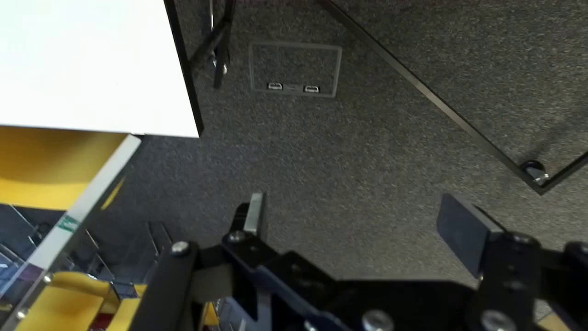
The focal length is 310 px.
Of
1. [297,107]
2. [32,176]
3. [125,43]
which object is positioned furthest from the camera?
[297,107]

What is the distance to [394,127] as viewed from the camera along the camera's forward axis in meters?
1.345

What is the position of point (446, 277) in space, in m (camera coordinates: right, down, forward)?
(1.079, 0.775, 2.162)

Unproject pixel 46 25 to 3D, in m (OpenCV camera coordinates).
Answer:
(-0.314, -0.181, 0.407)

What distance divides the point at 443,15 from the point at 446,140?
1.789 feet

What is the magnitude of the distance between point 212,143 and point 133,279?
6.129ft

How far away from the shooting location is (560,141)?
4.266ft

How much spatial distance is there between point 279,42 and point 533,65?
2.936ft

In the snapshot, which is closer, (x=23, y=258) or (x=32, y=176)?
(x=32, y=176)

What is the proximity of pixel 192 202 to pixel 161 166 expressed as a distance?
30.8 cm

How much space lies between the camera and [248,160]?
1.581 m

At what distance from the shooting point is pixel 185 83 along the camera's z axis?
445 millimetres

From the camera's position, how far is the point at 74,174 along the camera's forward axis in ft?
2.261

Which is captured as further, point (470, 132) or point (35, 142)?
point (470, 132)

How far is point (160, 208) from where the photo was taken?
76.71 inches

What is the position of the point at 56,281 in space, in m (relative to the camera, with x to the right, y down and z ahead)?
(-1.302, 0.651, 1.759)

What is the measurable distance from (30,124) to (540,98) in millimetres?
1539

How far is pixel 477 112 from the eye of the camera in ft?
4.107

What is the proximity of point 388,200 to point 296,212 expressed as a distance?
0.523 meters

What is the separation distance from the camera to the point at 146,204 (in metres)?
1.933

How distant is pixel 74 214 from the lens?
1.337 feet

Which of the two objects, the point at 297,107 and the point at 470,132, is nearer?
the point at 470,132

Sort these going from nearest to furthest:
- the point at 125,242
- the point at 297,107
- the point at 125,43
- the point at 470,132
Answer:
the point at 125,43 < the point at 470,132 < the point at 297,107 < the point at 125,242
